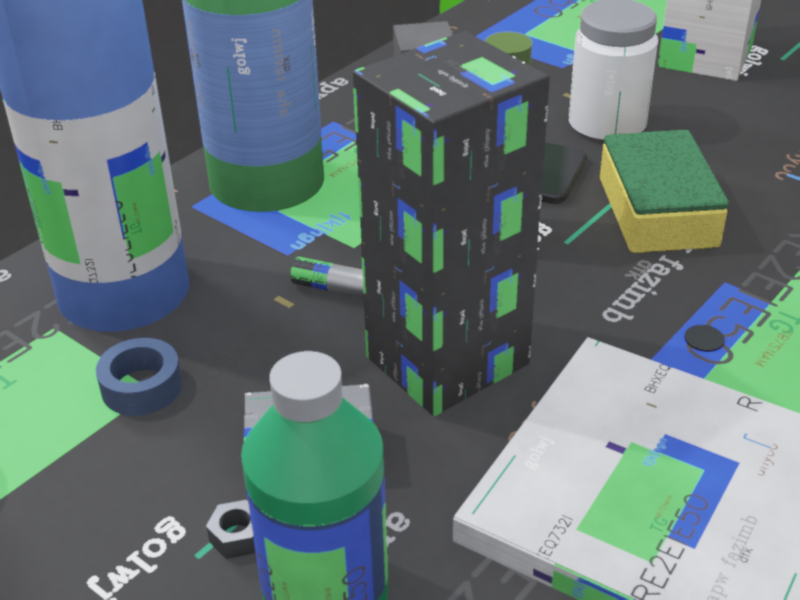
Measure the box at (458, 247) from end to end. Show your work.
Real span ≈ 21.1 cm
Edges: (449, 36), (466, 398)
Apparent span = √((466 - 449)² + (398 - 36)²) = 362 px
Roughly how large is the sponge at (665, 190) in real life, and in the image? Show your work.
Real span ≈ 8.2 cm
Edges: (607, 194), (720, 187)
Apparent span = √((720 - 607)² + (194 - 187)²) = 113 px
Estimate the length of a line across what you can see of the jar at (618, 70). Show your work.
Real span ≈ 6.1 cm
Edges: (573, 67), (652, 74)
Apparent span = √((652 - 573)² + (74 - 67)²) = 79 px
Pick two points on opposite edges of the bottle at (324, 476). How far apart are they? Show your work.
Real span ≈ 6.0 cm
Edges: (245, 479), (383, 474)
Apparent span = √((383 - 245)² + (479 - 474)²) = 138 px
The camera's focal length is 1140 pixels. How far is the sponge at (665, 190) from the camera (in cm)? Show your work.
Distance from the camera = focal length × real span / apparent span = 1140 × 8.2 / 113 = 82.7 cm
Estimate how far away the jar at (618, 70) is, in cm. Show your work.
Distance from the camera = focal length × real span / apparent span = 1140 × 6.1 / 79 = 88.0 cm
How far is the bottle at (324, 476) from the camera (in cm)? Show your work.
Distance from the camera = focal length × real span / apparent span = 1140 × 6.0 / 138 = 49.6 cm
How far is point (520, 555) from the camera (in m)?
0.574
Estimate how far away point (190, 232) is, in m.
0.823
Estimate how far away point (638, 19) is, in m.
0.859
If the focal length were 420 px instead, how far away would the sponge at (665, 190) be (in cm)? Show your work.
Distance from the camera = focal length × real span / apparent span = 420 × 8.2 / 113 = 30.5 cm
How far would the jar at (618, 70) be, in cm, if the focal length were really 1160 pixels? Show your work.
Distance from the camera = focal length × real span / apparent span = 1160 × 6.1 / 79 = 89.6 cm
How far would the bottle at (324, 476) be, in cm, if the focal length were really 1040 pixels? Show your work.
Distance from the camera = focal length × real span / apparent span = 1040 × 6.0 / 138 = 45.2 cm
